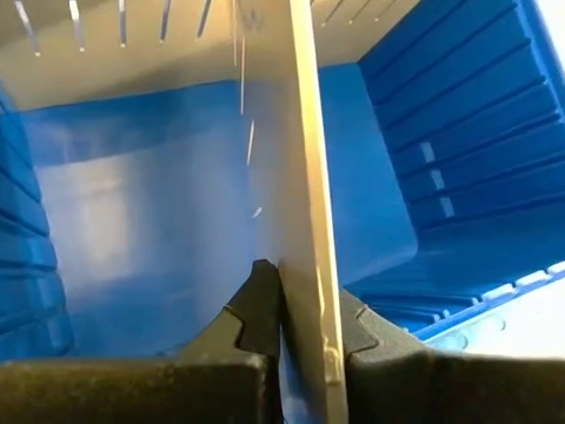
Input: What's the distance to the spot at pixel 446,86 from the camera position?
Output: 37.3 cm
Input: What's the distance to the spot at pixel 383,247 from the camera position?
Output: 41.7 cm
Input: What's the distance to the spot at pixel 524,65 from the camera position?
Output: 31.4 cm
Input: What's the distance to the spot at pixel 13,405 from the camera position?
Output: 3.3 cm
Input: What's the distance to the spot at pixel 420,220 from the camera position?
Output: 43.1 cm
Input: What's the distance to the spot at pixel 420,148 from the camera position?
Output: 41.7 cm
